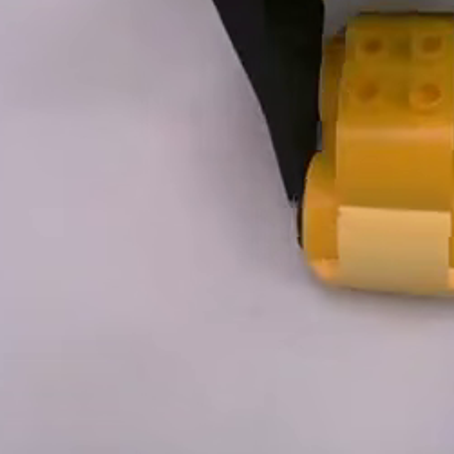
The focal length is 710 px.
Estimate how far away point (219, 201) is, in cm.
25.4
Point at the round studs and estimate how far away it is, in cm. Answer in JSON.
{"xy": [431, 94], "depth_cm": 19.4}
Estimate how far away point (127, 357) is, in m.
0.232
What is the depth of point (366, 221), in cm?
20.1
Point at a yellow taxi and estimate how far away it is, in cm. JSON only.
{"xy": [400, 140], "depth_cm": 19.3}
